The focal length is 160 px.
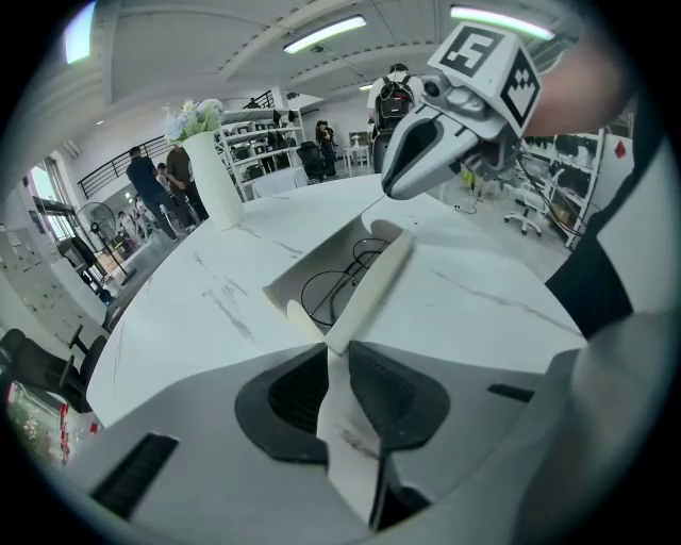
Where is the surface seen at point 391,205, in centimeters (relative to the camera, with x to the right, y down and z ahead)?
(10.8, -12.3, 30.0)

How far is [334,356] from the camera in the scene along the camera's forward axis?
4.51 inches

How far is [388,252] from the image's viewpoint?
0.167 meters

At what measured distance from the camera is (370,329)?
12.0 centimetres

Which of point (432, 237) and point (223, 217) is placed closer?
point (432, 237)

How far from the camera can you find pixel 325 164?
3200 mm

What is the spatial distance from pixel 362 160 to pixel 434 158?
5.993 metres

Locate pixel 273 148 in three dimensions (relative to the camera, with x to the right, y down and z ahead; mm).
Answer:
(-1232, -2333, 2596)

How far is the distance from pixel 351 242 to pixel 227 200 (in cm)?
33.9

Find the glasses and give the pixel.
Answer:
[338,279]

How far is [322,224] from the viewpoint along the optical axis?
278 millimetres

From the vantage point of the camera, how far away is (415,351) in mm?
104

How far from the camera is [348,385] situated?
95 millimetres

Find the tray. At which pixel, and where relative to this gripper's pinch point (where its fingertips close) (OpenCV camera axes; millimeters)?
(285, 285), offset (-63, -33, 57)

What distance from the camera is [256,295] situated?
0.172 m

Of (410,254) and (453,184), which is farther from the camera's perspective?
(453,184)

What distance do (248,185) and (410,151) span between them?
291.8 centimetres

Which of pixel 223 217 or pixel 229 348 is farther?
pixel 223 217

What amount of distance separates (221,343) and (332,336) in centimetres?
11.3
